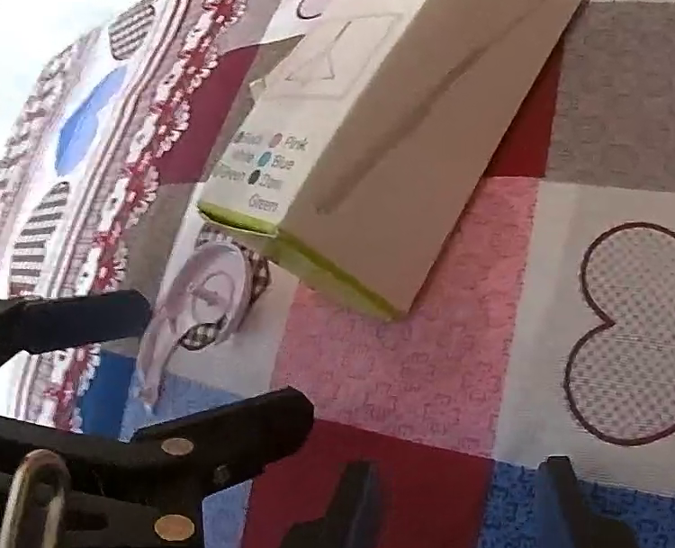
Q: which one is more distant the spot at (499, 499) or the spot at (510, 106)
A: spot at (510, 106)
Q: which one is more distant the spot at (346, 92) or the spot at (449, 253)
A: spot at (449, 253)
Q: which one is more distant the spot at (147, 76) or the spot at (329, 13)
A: spot at (147, 76)
